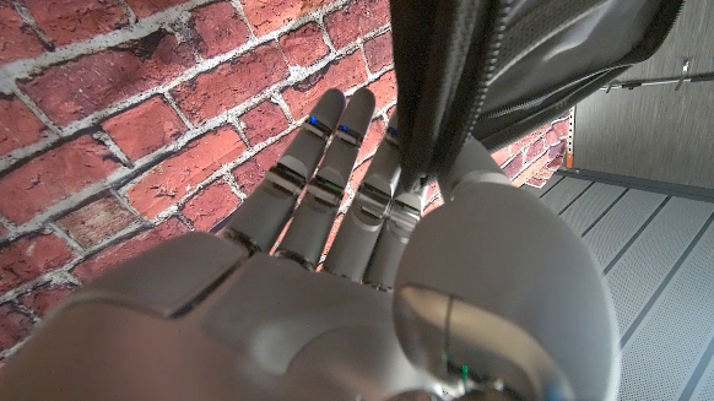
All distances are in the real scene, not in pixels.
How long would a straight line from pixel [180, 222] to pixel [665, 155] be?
approx. 2464 mm
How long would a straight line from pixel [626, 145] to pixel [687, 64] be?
approx. 497 mm
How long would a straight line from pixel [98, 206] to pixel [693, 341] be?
approx. 1910 mm
